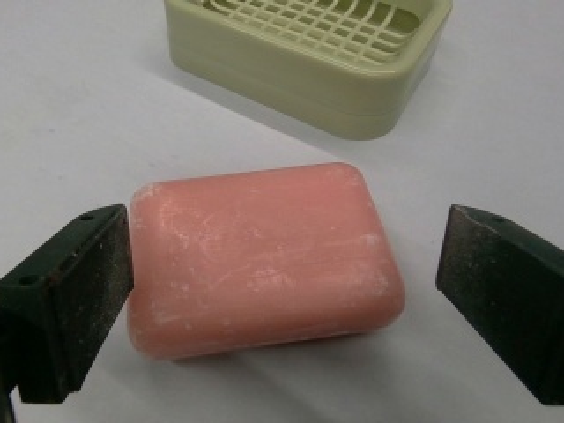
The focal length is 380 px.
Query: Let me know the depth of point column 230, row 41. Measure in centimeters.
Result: 16.5 centimeters.
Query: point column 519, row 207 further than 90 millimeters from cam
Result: Yes.
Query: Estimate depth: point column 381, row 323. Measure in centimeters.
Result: 10.9 centimeters.
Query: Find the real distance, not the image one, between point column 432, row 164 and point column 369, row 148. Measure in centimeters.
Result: 2.7 centimeters.
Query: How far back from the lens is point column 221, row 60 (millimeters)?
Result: 175 millimeters.
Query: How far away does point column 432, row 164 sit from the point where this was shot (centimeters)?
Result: 16.8 centimeters.
